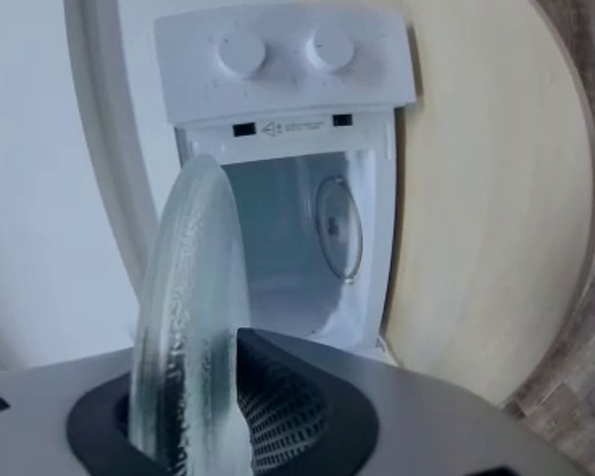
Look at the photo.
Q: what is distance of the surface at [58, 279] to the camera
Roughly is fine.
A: 82 centimeters
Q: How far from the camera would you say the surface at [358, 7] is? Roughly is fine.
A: 17 centimeters
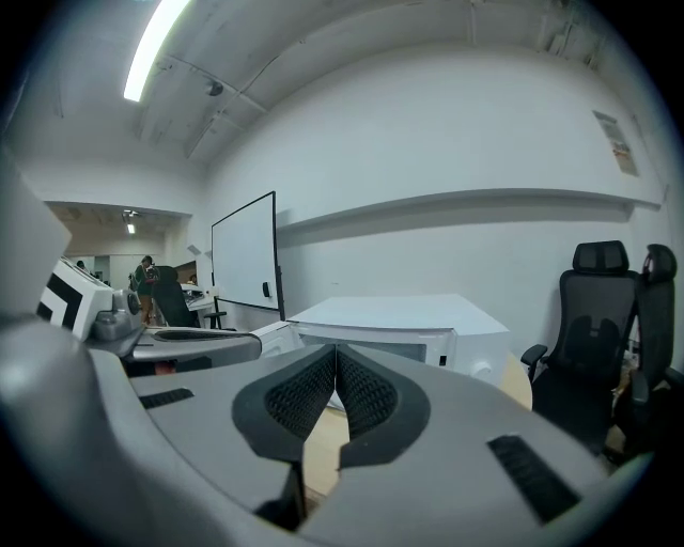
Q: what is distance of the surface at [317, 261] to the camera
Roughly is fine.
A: 131 centimeters
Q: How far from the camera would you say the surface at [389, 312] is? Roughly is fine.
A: 37 centimeters
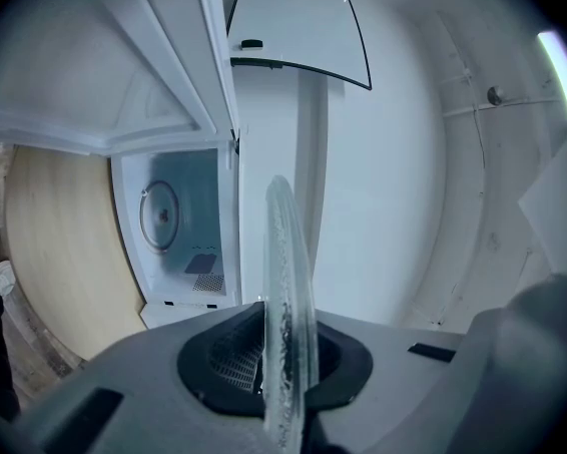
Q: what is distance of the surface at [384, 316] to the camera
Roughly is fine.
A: 149 centimeters
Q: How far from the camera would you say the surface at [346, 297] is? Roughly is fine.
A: 123 centimeters
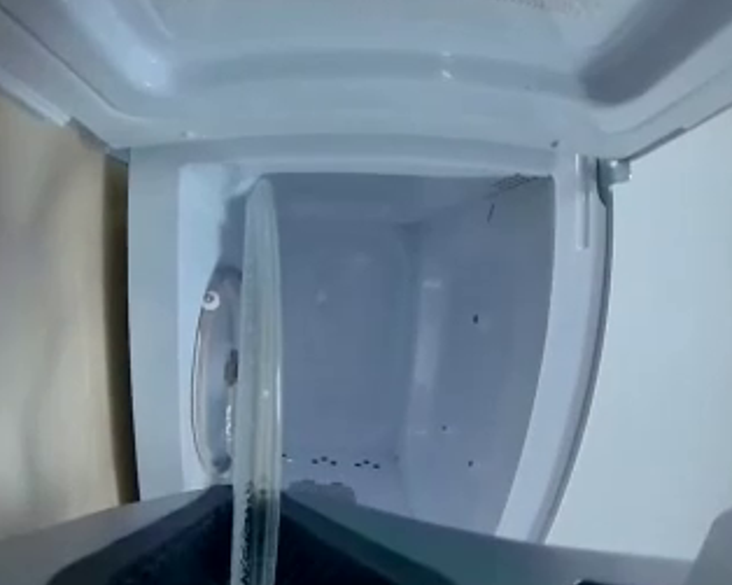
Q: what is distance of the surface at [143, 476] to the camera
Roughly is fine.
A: 16 centimeters
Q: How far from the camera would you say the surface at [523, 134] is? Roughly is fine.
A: 14 centimeters
